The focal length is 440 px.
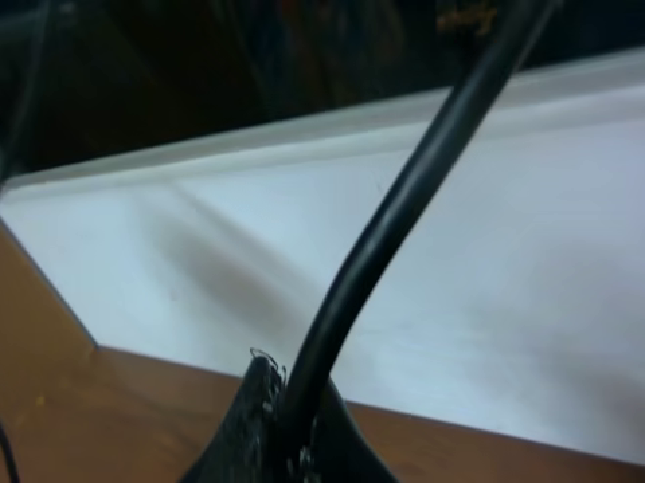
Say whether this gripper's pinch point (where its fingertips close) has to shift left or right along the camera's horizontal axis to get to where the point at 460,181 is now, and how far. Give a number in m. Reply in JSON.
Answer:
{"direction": "right", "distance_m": 0.114}

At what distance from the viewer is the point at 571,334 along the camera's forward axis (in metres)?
0.386

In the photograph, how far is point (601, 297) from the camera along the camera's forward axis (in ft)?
1.170

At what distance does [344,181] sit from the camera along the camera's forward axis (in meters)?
0.387

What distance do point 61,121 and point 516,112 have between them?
0.582 m

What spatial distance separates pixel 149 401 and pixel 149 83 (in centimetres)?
50.7

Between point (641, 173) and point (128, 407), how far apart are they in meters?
0.738

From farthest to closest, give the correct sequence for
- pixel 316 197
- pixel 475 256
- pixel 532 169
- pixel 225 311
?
pixel 225 311 > pixel 316 197 > pixel 475 256 > pixel 532 169

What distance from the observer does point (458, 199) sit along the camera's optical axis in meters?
0.354

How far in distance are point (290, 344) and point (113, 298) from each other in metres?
0.348

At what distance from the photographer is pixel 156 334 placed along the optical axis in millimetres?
720

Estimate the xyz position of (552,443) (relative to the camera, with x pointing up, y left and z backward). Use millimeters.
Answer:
(-209, -236, -473)

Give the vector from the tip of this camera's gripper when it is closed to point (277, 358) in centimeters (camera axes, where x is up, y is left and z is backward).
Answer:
(-12.8, 5.3, -50.5)

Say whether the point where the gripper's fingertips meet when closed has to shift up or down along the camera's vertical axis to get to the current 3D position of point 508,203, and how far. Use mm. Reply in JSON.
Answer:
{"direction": "up", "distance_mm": 63}

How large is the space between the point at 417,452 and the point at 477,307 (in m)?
0.211

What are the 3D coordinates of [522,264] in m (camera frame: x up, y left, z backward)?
(-0.019, -0.159, -0.366)

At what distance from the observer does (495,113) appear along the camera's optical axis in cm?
31.7

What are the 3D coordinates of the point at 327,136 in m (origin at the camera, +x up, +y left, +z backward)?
(0.090, -0.003, -0.375)

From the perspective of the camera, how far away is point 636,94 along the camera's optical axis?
28.4 cm

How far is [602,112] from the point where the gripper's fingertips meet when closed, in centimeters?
29.6

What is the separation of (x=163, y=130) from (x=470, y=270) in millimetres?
378

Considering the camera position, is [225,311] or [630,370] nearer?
[630,370]

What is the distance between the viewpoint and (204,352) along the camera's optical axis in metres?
0.681

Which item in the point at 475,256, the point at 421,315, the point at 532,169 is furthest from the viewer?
the point at 421,315

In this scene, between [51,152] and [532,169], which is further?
[51,152]

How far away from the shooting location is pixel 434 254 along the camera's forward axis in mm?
393

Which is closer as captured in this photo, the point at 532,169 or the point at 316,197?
the point at 532,169
